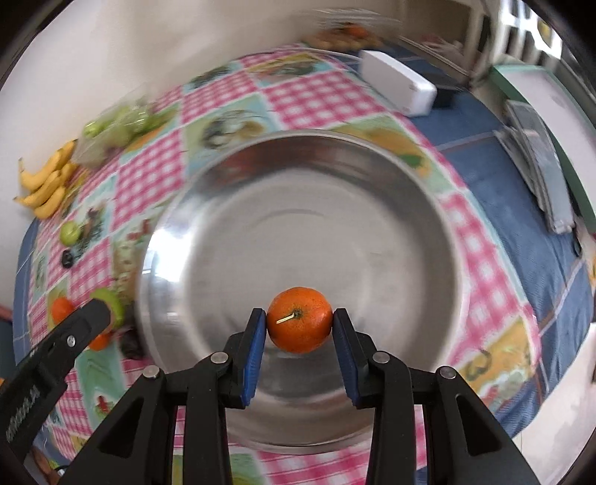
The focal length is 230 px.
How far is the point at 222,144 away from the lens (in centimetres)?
23.1

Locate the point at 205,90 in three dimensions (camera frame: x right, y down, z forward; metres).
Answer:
(-0.158, -0.285, 0.295)

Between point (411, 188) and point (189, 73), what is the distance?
47.5 cm

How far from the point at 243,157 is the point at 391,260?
0.148 metres

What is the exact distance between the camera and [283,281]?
0.556 ft

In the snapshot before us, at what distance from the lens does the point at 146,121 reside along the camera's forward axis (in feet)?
0.892

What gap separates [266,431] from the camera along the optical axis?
111mm

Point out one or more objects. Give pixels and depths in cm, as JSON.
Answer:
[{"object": "white box", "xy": [399, 86], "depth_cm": 19.2}, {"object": "orange", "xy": [300, 319], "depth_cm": 11.1}]

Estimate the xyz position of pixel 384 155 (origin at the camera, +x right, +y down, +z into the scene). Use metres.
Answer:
(0.067, -0.078, 0.154)

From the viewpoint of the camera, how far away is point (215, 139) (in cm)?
23.5

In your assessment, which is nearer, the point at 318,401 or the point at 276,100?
the point at 318,401

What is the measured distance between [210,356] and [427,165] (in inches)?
9.07

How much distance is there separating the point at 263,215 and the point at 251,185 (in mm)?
32

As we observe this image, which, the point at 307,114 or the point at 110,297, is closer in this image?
the point at 110,297

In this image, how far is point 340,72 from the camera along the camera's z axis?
255mm

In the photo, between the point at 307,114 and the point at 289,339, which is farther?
the point at 307,114

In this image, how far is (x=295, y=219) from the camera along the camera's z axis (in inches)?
7.25

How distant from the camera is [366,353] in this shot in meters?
0.081
